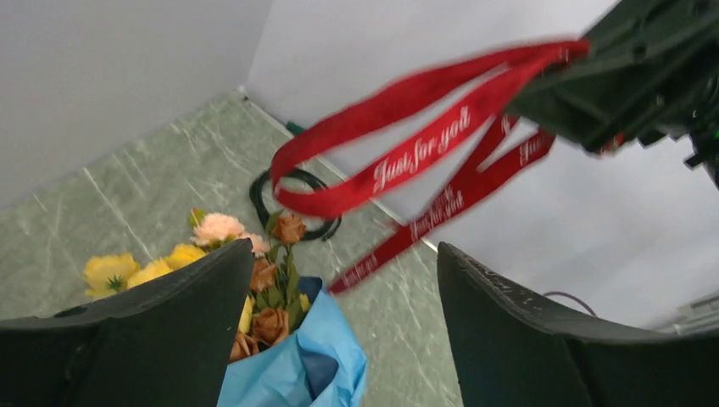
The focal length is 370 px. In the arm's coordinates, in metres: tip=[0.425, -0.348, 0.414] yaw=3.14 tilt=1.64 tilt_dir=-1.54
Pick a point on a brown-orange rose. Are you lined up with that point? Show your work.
Brown-orange rose: at (270, 322)
Where the gripper would land if lowered vertically: below the image
Gap right in the image ≈ 0.041 m
Gap up in the image ≈ 0.109 m
Image right, in the arm's axes = (cos(yaw), sin(yaw)) = (cos(3.14), sin(3.14)) = (-1.000, 0.002)
Image up, in the arm's axes = (-sin(yaw), cos(yaw)) = (-0.002, -1.000)
Move = gap right * image right + gap up * image up = 0.041 * (-1.000, 0.002) + 0.109 * (-0.002, -1.000) = (-0.041, -0.109) m
New position = tip + move = (0.425, -0.348) + (-0.041, -0.109) = (0.384, -0.457) m
Distance to move = sqrt((-0.041)^2 + (-0.109)^2) = 0.116 m
Lined up (within 0.02 m)? 0.116 >= 0.02, so no
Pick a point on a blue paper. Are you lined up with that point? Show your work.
Blue paper: at (308, 372)
Where the gripper would land if lowered vertically: below the image
Gap right in the image ≈ 0.107 m
Gap up in the image ≈ 0.073 m
Image right, in the arm's axes = (cos(yaw), sin(yaw)) = (cos(3.14), sin(3.14)) = (-1.000, 0.002)
Image up, in the arm's axes = (-sin(yaw), cos(yaw)) = (-0.002, -1.000)
Move = gap right * image right + gap up * image up = 0.107 * (-1.000, 0.002) + 0.073 * (-0.002, -1.000) = (-0.107, -0.073) m
New position = tip + move = (0.425, -0.348) + (-0.107, -0.073) = (0.318, -0.421) m
Distance to move = sqrt((-0.107)^2 + (-0.073)^2) = 0.130 m
Lined up (within 0.02 m)? 0.130 >= 0.02, so no
